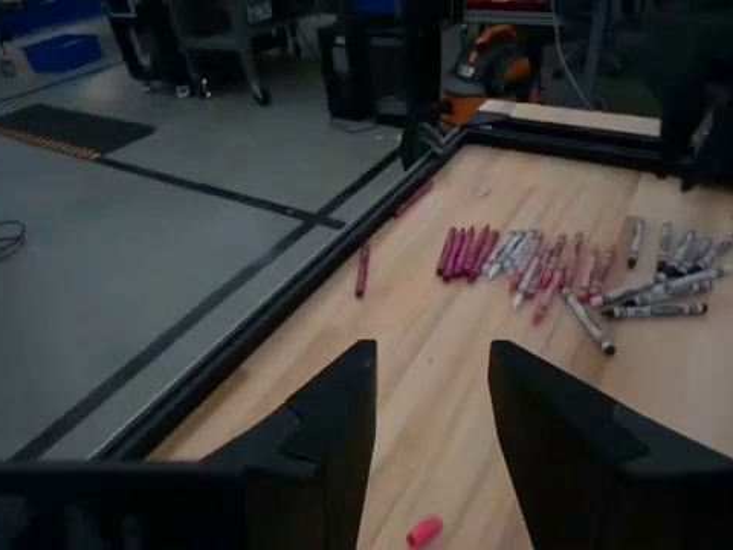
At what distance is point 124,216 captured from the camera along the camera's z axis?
243.8 centimetres

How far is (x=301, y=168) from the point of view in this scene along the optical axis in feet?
8.669

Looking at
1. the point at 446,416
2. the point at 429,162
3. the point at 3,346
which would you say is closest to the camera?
the point at 446,416

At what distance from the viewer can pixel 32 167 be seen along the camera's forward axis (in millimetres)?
3041

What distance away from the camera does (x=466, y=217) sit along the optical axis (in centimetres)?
57.5

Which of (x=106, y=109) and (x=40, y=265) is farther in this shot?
(x=106, y=109)

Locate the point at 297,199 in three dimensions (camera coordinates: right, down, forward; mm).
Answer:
(-327, -360, 2389)

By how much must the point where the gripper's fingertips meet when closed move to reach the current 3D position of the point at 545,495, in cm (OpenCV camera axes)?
(1.2, 1.5, -3.2)

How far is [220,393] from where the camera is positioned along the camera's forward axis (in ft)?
1.344

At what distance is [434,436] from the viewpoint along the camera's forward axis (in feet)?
1.161

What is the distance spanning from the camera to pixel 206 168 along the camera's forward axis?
276.6cm

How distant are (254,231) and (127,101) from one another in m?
2.433

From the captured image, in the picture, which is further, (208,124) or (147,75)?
(147,75)

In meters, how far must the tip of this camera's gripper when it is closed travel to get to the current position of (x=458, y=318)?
0.346

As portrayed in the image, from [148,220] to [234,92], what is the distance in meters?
1.784

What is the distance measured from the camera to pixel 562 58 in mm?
2882

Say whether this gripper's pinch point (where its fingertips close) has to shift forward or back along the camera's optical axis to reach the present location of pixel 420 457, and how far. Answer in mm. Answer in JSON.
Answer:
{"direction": "forward", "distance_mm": 234}

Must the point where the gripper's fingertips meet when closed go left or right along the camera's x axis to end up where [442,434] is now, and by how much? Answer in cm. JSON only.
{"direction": "right", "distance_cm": 3.8}

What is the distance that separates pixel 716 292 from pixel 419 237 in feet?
0.969

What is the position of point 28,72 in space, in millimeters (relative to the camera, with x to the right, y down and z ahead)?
(-3156, -1893, 4804)

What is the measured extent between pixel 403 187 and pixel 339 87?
103.70 inches

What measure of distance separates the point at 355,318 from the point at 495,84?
1.842m

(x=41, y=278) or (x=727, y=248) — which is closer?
(x=727, y=248)

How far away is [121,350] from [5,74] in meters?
4.475

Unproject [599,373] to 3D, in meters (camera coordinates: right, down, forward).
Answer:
(0.184, 0.078, 0.378)

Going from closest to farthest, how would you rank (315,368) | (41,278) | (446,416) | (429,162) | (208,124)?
(446,416)
(315,368)
(429,162)
(41,278)
(208,124)

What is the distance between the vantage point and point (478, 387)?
1.258 feet
